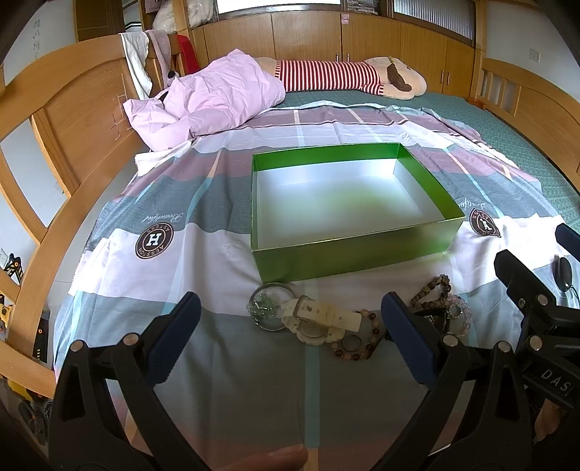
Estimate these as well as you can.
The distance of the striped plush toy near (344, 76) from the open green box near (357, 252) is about 991 mm.
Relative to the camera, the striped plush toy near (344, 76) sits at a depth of 851 mm.
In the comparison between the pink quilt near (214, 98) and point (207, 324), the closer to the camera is point (207, 324).
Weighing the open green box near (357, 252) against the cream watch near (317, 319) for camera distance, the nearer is the cream watch.
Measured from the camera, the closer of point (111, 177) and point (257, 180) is point (257, 180).
